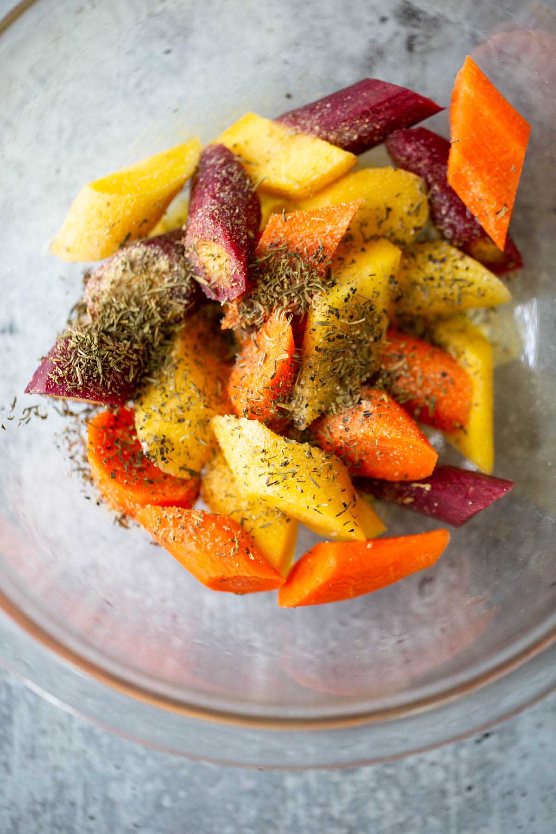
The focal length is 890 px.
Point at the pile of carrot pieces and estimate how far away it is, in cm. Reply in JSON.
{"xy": [298, 336], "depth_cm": 26.9}
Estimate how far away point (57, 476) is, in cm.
31.0
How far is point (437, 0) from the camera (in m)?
0.295
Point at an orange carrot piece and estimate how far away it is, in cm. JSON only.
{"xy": [486, 150], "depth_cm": 27.1}
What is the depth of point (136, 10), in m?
0.298
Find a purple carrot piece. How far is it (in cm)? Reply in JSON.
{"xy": [361, 113], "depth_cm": 27.7}
